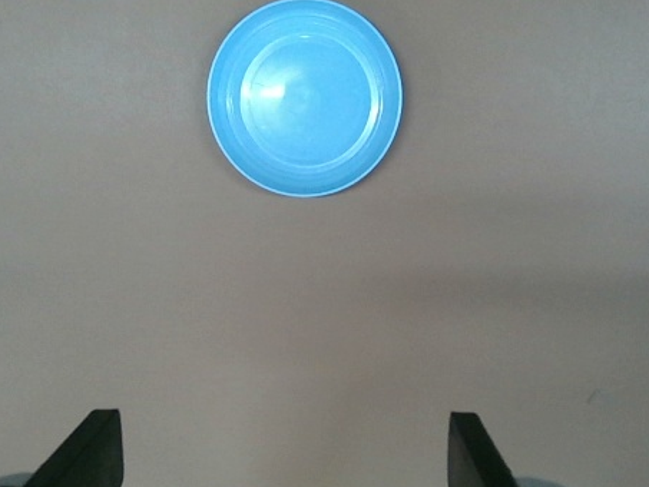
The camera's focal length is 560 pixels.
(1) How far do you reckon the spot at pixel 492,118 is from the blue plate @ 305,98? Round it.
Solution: 20 centimetres
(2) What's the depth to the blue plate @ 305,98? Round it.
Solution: 58 centimetres
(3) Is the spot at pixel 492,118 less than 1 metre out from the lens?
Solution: yes
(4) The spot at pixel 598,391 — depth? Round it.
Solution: 65 centimetres
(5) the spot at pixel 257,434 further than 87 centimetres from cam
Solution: no
